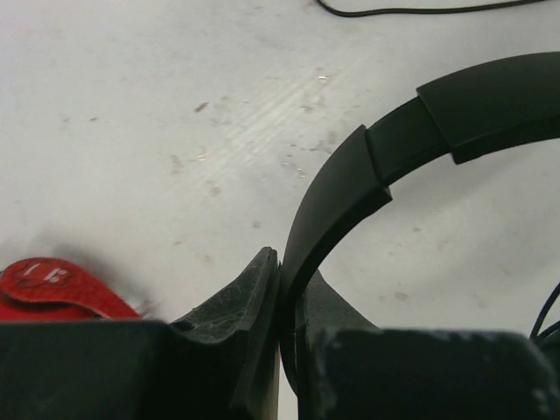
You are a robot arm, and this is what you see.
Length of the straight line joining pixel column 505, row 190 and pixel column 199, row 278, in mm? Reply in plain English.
distance from pixel column 505, row 190 to pixel column 199, row 278 is roughly 280 mm
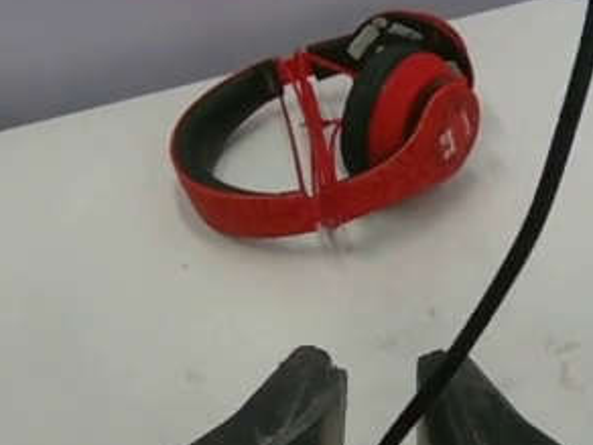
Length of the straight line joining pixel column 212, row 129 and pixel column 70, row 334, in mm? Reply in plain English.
distance from pixel column 212, row 129 to pixel column 70, row 334 is roughly 172 mm
